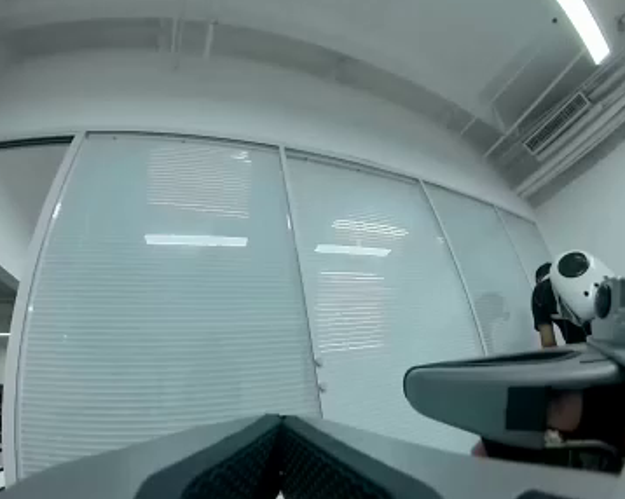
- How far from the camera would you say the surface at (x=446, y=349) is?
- 115 cm
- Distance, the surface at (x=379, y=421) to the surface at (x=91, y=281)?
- 113 cm
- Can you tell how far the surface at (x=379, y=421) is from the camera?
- 85 cm
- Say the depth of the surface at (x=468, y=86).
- 216 cm
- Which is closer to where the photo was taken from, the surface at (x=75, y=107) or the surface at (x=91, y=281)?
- The surface at (x=91, y=281)
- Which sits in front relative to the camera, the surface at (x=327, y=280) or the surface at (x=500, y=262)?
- The surface at (x=327, y=280)
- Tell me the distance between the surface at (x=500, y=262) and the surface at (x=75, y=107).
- 276 cm
